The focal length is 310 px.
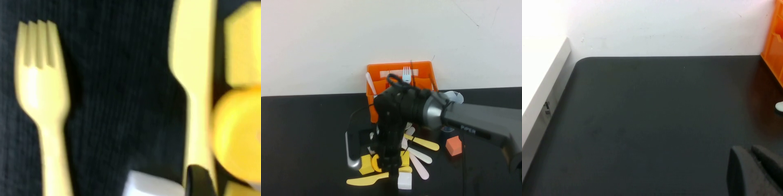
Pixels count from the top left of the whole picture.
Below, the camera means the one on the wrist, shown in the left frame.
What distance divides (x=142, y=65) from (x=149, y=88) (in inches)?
0.52

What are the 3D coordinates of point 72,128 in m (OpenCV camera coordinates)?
(-0.033, 0.018, 0.177)

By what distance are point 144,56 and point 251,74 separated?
56 millimetres

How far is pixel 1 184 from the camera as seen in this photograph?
182mm

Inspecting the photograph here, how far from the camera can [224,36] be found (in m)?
0.171

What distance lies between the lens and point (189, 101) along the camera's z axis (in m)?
0.176

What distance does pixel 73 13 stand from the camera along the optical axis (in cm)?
16.6

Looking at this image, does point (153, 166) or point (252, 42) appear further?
point (153, 166)

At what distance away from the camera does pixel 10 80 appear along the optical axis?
16.9 centimetres

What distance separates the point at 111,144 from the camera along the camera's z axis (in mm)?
181

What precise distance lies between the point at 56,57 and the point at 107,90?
0.033 m

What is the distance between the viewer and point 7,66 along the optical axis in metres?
0.167

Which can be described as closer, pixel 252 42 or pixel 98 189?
pixel 252 42

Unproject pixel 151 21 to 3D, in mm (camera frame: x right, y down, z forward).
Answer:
(11, -41, 167)

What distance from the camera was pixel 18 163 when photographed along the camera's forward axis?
7.07 inches

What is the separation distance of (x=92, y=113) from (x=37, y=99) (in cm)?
3.1

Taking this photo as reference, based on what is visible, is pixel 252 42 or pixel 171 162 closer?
pixel 252 42

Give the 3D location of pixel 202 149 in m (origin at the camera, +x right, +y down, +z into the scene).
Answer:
(0.043, 0.031, 0.181)

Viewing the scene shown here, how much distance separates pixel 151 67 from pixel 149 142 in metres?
0.044

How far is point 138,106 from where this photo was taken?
0.580ft

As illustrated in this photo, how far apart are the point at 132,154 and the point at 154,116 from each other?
0.087ft
